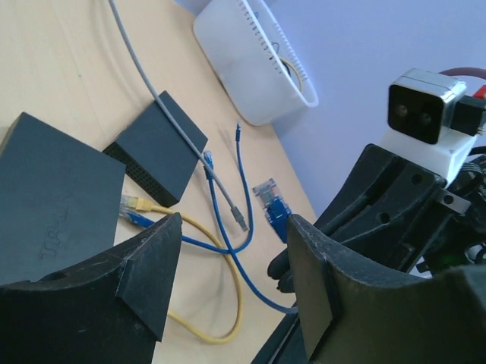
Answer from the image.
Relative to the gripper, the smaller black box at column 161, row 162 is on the left.
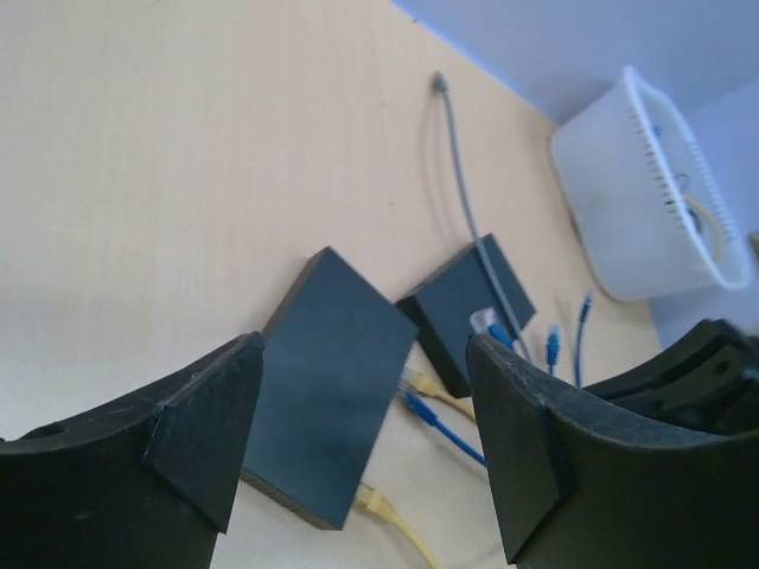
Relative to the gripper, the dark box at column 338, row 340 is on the left.
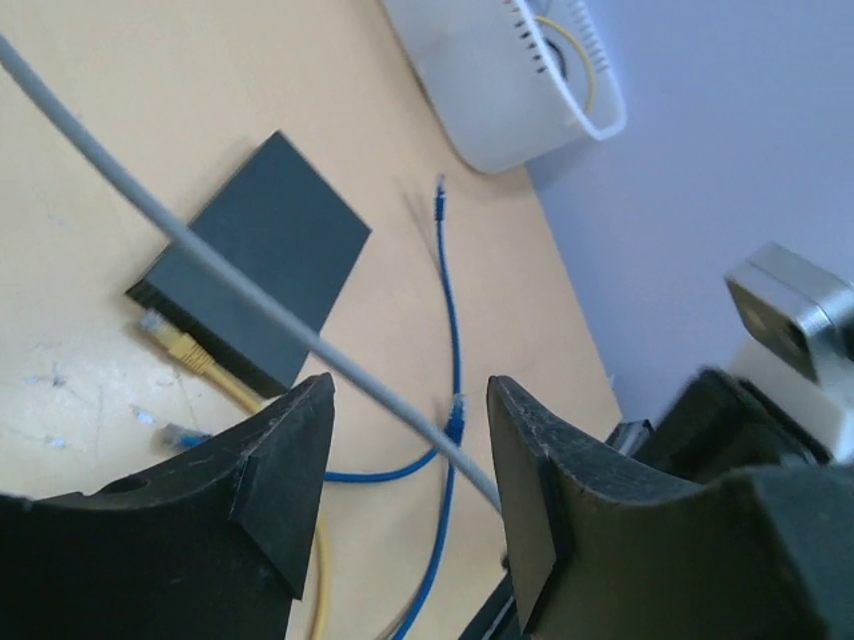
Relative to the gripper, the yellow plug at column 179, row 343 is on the left.
